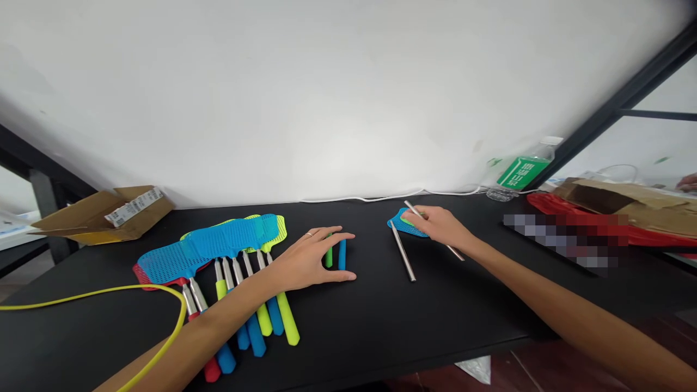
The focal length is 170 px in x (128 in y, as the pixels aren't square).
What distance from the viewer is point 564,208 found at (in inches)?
17.00

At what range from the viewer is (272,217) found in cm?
40.5

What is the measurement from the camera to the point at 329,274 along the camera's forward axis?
0.26 metres

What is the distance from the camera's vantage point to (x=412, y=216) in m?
0.34

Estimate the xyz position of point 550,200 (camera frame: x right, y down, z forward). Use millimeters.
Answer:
(525, 12, 460)

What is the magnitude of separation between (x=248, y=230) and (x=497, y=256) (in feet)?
1.47

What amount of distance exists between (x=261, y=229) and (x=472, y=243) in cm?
39.3

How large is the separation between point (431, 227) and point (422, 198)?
0.27 m

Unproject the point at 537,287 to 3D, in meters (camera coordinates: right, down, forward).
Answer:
(0.243, 0.157, 0.227)

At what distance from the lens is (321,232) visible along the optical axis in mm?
318

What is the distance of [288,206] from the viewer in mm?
488

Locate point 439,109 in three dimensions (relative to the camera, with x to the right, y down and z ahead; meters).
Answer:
(0.217, -0.286, 0.432)

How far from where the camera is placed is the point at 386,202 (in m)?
0.50

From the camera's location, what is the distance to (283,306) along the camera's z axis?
238 millimetres

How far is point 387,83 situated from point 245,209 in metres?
0.56

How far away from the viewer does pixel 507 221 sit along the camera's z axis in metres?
0.42
